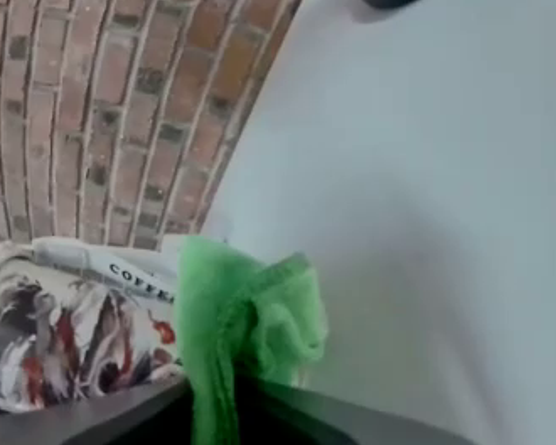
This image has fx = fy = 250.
Pixel <339, 162> and pixel <24, 85> differ in depth, and the closer of them is pixel <339, 162>.
The distance between the lens and pixel <342, 408> is 7.2 centimeters.
In this image, the depth of pixel <74, 144> is roughly 35.1 centimeters.
